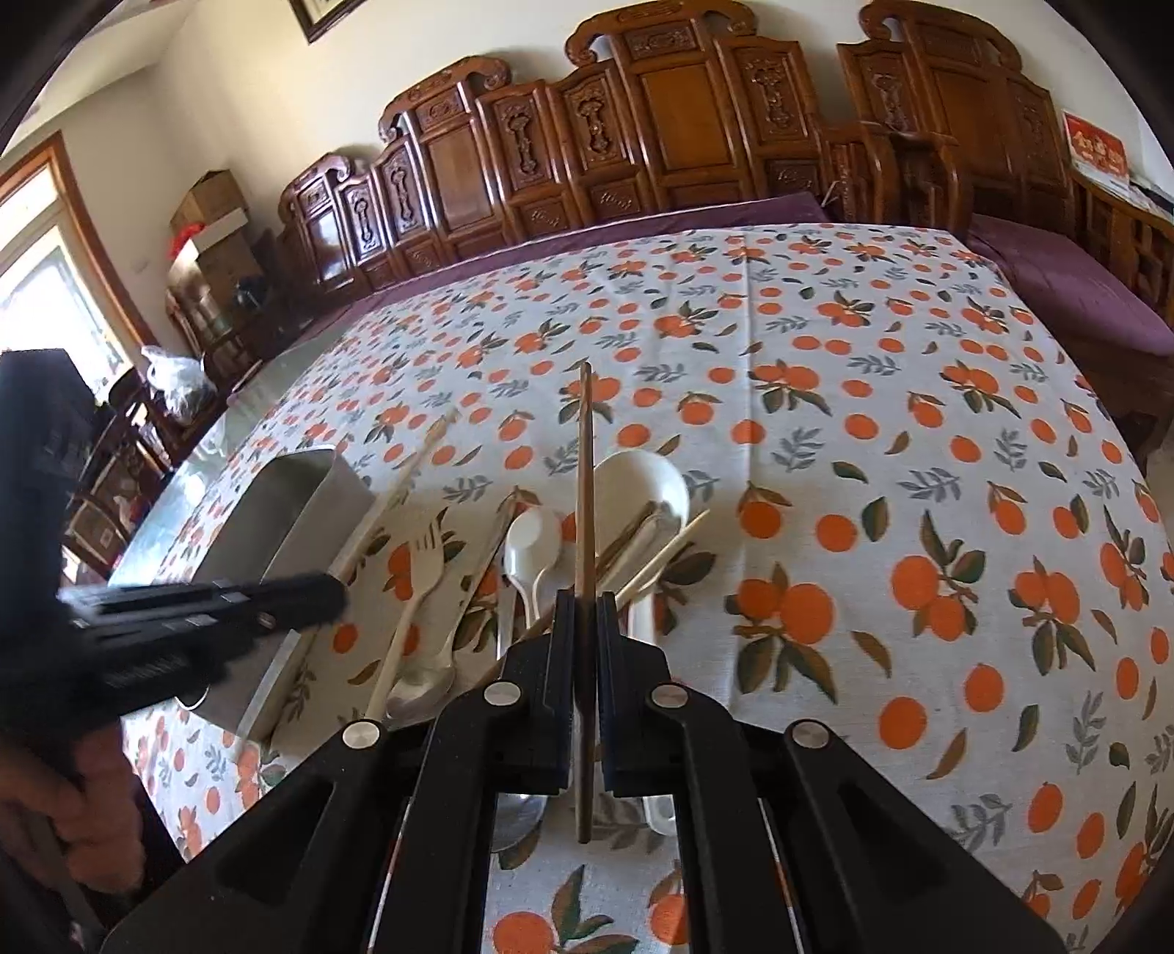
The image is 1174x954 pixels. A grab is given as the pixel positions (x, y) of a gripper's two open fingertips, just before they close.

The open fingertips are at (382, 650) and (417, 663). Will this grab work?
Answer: Yes

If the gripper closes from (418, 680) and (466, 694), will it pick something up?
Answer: No

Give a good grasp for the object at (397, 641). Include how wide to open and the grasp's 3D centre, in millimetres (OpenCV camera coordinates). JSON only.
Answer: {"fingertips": [[382, 648], [420, 658]], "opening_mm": 30, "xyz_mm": [-98, 84, 216]}

